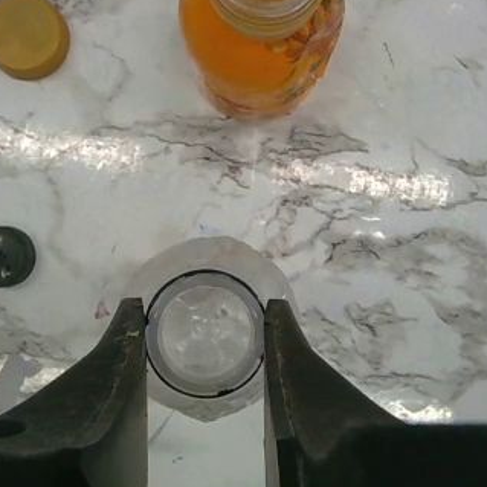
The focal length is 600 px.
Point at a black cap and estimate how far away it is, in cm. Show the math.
Location: (0, 255)
Edge pixels: (0, 226), (0, 286)
Apparent span = 286 - 226 = 60 px
Physical span ≈ 2.8 cm
Depth = focal length · physical span / apparent span = 600 · 2.8 / 60 = 28.0 cm
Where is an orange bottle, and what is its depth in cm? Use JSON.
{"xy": [261, 5], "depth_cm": 18.5}
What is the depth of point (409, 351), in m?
0.297
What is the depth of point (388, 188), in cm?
29.7
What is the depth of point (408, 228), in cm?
29.7
